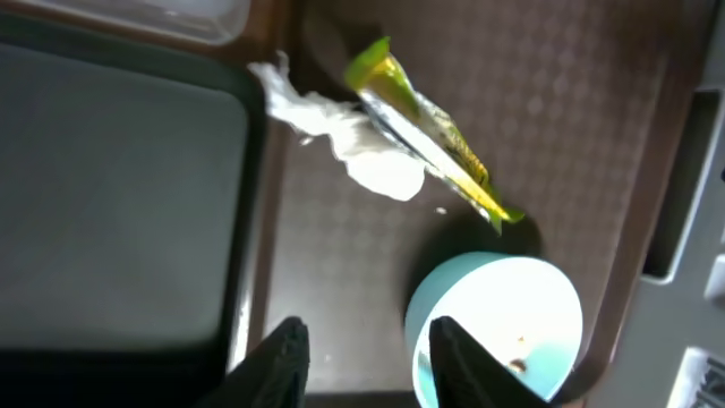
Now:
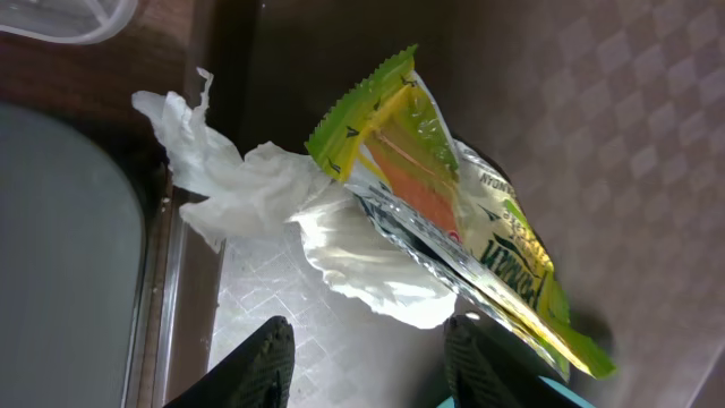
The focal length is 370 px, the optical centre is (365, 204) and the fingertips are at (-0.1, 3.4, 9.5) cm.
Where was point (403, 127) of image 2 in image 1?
[386, 76]
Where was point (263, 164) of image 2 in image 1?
[314, 99]
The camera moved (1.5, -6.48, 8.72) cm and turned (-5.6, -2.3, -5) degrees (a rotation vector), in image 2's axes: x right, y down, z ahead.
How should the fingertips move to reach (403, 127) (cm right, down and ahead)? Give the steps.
Match in image 1: (386, 76)
Lens distortion: small
Without the rotation = (386, 76) rotated by (5.6, 2.3, 5) degrees = (415, 37)
Shift in y = 37 − 127 = -90 px
Pixels from centre = 37 − 204 = -167 px
Depth = (focal length × move down − pixels from centre × move ahead) ÷ shift = (370 × (-6.48) − (-167) × 8.72) ÷ (-90) = (-2397.6 − (-1456.24)) ÷ (-90) = -941.36 ÷ (-90) = 10.5 cm
Right of the camera = (x − centre x) × depth ÷ focal length = (403 − 365) × 10.5 ÷ 370 = 1.1 cm
Down from the camera = (y − centre y) × depth ÷ focal length = (127 − 204) × 10.5 ÷ 370 = -2.2 cm
From the fingertips = (right, down, depth) − fingertips = (1.1, -2.2, 10.5) − (-0.1, 3.4, 9.5) = (1.2, -5.6, 1.0) cm
Is that point where the fingertips would close? no
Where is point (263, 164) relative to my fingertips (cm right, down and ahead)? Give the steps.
Match in image 1: (314, 99)
Lens distortion: small
Without the rotation = (314, 99) rotated by (5.6, 2.3, 5) degrees = (339, 56)
Shift in y = 56 − 164 = -108 px
Pixels from centre = 56 − 204 = -148 px
Depth = (focal length × move down − pixels from centre × move ahead) ÷ shift = (370 × (-6.48) − (-148) × 8.72) ÷ (-108) = (-2397.6 − (-1290.56)) ÷ (-108) = -1107.04 ÷ (-108) = 10.3 cm
Right of the camera = (x − centre x) × depth ÷ focal length = (263 − 365) × 10.3 ÷ 370 = -2.8 cm
Down from the camera = (y − centre y) × depth ÷ focal length = (164 − 204) × 10.3 ÷ 370 = -1.1 cm
From the fingertips = (right, down, depth) − fingertips = (-2.8, -1.1, 10.3) − (-0.1, 3.4, 9.5) = (-2.7, -4.5, 0.8) cm
Is that point where the fingertips would close? no
